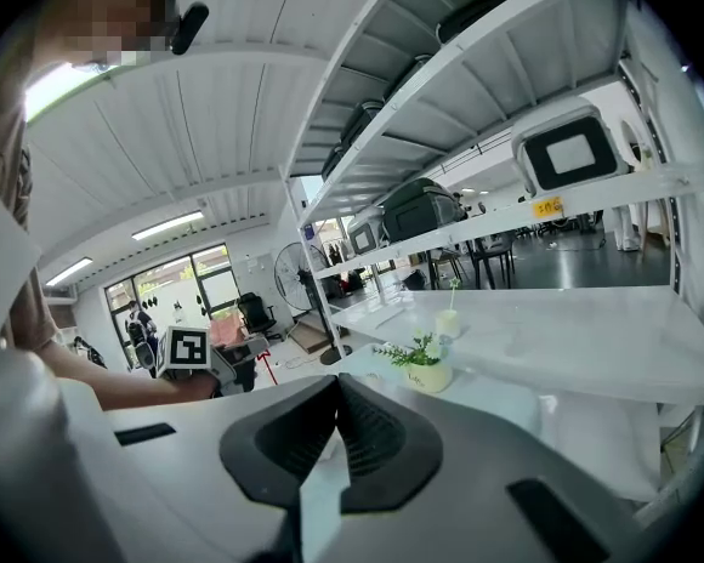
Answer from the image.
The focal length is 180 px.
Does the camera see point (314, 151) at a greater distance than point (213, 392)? Yes
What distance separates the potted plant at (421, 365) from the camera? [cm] 42.0cm, roughly.
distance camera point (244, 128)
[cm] About 155.8cm from the camera.
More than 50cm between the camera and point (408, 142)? Yes
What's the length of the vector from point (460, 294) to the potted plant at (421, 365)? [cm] It comes to 82.0cm.
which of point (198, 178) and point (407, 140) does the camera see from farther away Point (198, 178) lies farther out.
